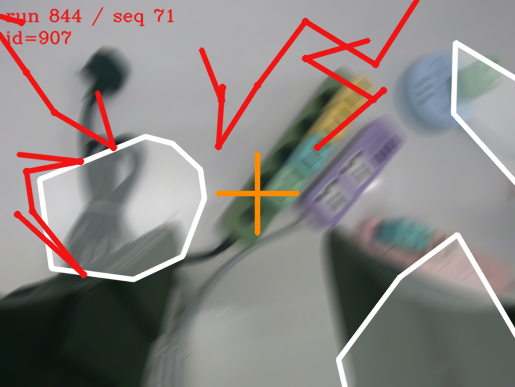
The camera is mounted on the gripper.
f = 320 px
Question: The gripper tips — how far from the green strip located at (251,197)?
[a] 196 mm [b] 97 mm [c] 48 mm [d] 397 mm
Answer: a

